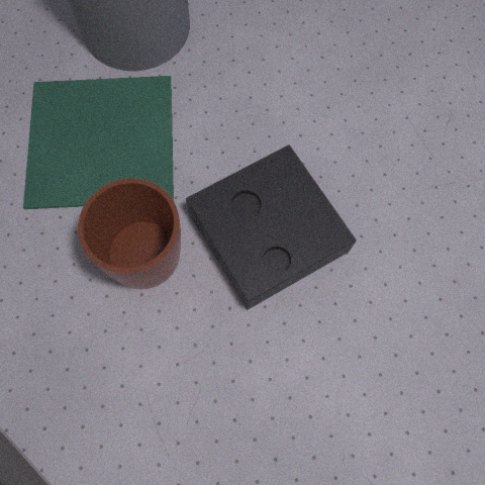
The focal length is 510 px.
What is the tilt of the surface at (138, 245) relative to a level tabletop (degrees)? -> 0
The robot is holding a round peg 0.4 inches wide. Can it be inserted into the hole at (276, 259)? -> Yes.
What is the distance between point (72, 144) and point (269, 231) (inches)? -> 6.1
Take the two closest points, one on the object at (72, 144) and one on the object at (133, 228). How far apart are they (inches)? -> 0.5
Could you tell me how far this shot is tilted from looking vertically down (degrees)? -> 20
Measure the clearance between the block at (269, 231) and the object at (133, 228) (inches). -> 0.5
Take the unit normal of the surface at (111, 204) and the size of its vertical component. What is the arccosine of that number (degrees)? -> 86
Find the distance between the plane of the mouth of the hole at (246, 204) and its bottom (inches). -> 0.2
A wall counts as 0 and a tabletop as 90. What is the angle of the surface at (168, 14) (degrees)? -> 0
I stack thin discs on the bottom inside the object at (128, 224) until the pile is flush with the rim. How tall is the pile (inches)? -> 2.0
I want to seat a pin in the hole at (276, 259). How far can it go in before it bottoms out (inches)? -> 0.2
